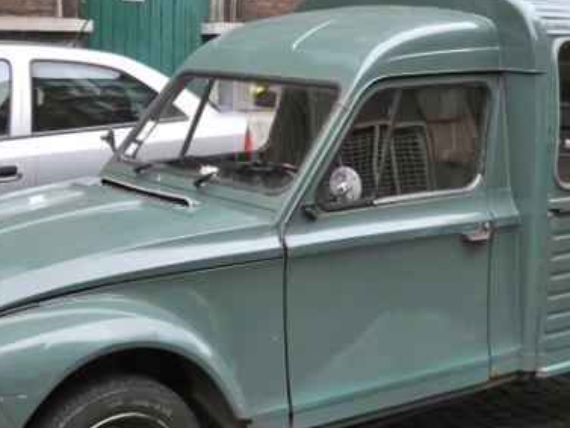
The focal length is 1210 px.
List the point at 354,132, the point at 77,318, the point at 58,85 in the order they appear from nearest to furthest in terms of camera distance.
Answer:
the point at 77,318, the point at 354,132, the point at 58,85

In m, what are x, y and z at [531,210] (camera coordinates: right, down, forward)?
(1.00, -0.01, 4.92)

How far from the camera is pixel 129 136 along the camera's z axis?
5422 millimetres

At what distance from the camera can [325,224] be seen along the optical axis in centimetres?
444

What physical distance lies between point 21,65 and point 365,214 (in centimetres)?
329

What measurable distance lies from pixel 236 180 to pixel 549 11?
1.49m

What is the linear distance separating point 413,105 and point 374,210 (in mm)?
473

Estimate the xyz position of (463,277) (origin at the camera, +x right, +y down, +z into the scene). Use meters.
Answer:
(0.71, 0.25, 4.80)

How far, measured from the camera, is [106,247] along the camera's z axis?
4.14 metres

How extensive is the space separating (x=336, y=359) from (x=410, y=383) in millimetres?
376

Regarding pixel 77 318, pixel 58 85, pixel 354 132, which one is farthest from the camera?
pixel 58 85

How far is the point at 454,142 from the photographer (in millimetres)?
4870

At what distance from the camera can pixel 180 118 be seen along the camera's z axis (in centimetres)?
534

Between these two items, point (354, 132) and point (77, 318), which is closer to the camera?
point (77, 318)

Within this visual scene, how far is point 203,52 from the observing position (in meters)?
5.44

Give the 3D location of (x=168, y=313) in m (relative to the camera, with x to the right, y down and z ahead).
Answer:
(-0.39, 0.34, 4.06)

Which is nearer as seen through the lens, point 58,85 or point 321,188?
point 321,188

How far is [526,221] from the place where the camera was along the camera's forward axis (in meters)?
4.93

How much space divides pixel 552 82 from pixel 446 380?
1.27 metres

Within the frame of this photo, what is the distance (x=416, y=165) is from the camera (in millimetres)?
4748

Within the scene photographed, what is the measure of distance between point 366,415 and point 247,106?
141cm

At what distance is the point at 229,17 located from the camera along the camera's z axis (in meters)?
13.0
